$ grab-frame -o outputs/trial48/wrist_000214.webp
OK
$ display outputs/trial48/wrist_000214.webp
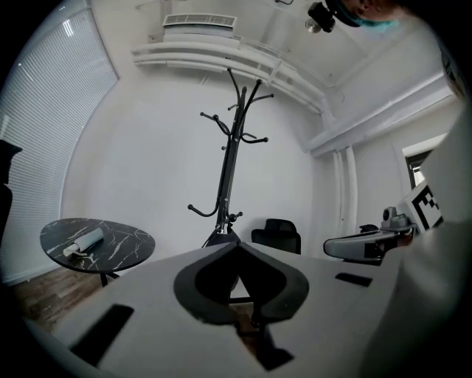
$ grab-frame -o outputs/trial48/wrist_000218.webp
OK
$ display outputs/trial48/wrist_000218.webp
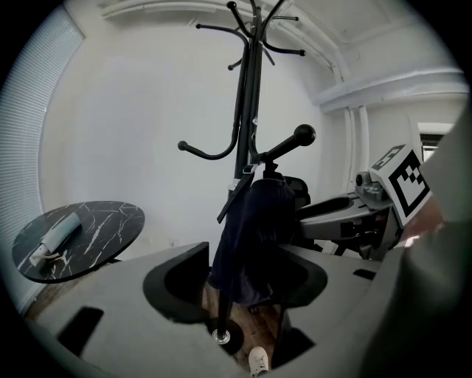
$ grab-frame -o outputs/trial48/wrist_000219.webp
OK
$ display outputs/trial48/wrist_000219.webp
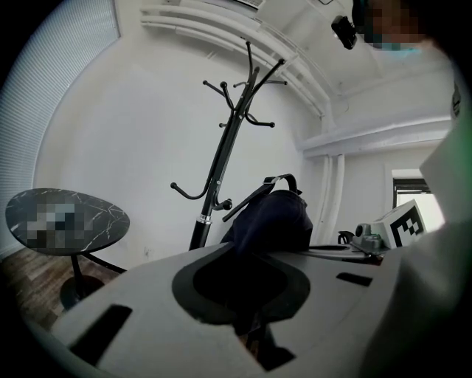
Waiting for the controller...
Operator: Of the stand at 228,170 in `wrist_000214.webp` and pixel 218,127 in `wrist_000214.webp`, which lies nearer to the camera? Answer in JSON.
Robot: {"result": "stand at 228,170 in `wrist_000214.webp`"}
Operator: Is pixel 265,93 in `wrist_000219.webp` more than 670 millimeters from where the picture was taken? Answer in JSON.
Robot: {"result": true}
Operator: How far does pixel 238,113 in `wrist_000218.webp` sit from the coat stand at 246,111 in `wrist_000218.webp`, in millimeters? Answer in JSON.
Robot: {"result_mm": 18}
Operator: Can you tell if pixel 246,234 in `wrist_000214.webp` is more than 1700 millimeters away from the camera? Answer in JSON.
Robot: {"result": false}
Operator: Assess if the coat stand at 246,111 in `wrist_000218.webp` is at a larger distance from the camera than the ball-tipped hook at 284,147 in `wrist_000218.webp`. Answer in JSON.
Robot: {"result": true}
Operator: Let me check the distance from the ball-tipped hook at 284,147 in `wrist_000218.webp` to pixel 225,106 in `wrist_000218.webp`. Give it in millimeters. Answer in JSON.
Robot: {"result_mm": 895}
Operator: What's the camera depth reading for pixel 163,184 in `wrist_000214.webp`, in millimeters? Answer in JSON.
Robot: {"result_mm": 927}
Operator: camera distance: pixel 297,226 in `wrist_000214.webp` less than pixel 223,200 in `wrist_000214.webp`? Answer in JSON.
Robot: {"result": false}
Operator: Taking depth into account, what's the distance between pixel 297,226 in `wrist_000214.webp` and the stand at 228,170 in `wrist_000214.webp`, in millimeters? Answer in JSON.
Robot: {"result_mm": 1236}
